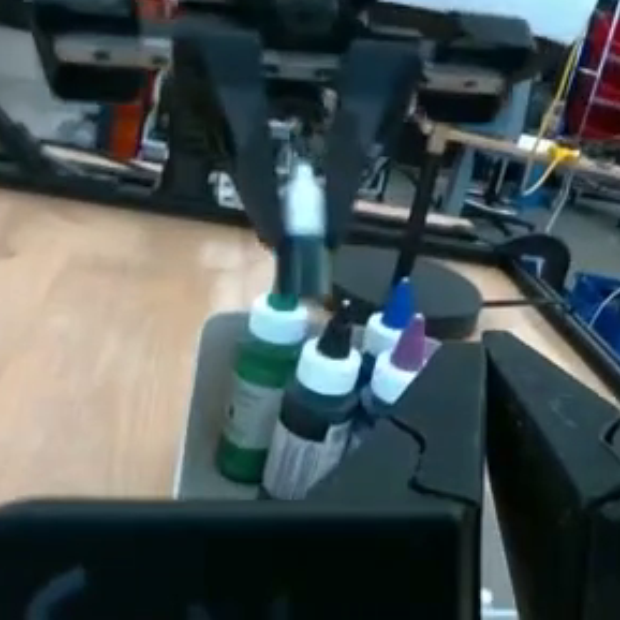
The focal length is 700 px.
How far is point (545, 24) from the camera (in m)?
0.512
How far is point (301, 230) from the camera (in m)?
0.240
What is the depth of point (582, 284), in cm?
288.4
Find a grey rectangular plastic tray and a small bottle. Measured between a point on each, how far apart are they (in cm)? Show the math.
Grey rectangular plastic tray: pixel (202, 483), depth ≈ 35.0 cm
Small bottle: pixel (320, 393), depth ≈ 30.9 cm
Offset across the image ≈ 8.6 cm
Depth offset = 35.0 - 30.9 = 4.1 cm
Total distance = √(offset across the image² + depth offset²) = √(8.6² + 4.1²) = 9.5 cm
